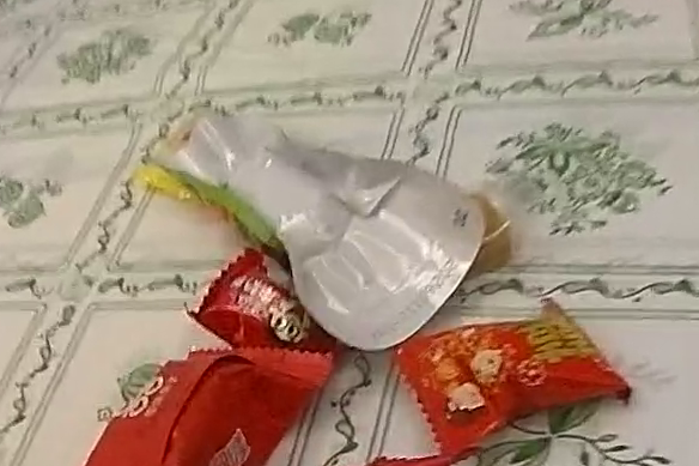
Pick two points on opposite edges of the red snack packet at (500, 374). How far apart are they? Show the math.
True span: about 4.2 cm
Edge pixels: (419, 402), (591, 343)
Span in the image = sqrt((591 - 419)^2 + (402 - 343)^2) = 182 px
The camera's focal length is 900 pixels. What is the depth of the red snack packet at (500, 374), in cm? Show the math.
Distance = focal length * true span / span in the image = 900 * 4.2 / 182 = 20.8 cm
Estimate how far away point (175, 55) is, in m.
0.358
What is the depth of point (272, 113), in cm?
31.5
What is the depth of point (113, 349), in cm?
26.2
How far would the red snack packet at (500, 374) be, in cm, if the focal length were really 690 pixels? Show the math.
Distance = focal length * true span / span in the image = 690 * 4.2 / 182 = 15.9 cm
